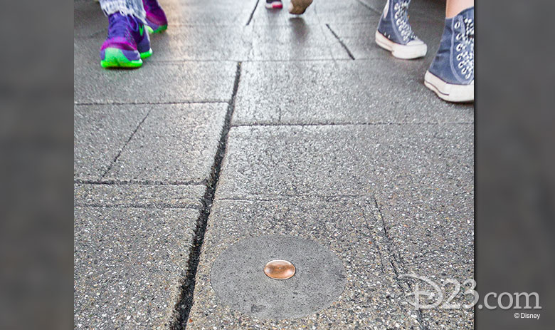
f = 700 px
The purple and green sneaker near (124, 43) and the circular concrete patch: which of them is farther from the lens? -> The purple and green sneaker
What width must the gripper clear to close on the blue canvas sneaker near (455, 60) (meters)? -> 0.08m
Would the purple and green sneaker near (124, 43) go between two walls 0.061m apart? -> No
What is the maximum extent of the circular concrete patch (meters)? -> 0.18m
